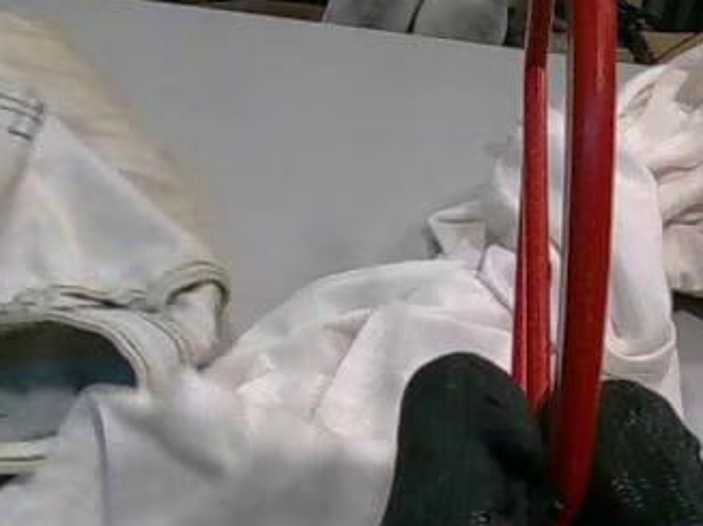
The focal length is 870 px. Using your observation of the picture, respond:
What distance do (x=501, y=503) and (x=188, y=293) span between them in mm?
259

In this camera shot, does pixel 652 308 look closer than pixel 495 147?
Yes

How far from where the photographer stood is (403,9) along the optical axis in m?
1.460

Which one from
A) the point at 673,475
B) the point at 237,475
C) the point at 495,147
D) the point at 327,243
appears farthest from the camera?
the point at 495,147

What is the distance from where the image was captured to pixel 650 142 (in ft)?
1.257

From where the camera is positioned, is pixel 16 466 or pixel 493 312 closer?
pixel 16 466

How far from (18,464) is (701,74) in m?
0.336

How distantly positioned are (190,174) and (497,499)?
1.436 feet

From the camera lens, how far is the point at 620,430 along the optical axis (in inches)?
2.88

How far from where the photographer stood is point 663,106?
41.1cm

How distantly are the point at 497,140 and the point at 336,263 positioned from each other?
0.677 ft

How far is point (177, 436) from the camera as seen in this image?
0.730 ft

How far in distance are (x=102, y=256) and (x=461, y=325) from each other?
0.125 meters

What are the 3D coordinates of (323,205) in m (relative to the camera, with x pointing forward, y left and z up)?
(0.465, 0.014, 0.029)

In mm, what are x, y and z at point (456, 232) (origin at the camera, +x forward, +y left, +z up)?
(418, -50, 14)

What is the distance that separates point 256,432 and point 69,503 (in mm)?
52

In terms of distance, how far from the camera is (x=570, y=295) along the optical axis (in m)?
0.069

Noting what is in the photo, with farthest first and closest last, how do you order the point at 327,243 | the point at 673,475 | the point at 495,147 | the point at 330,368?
the point at 495,147
the point at 327,243
the point at 330,368
the point at 673,475

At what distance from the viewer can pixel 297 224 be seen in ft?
1.458

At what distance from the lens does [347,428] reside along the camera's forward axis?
24.6cm

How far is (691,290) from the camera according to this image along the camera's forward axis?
0.372 m

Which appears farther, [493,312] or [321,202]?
[321,202]

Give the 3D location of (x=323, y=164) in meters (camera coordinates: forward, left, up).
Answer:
(0.516, 0.015, 0.056)
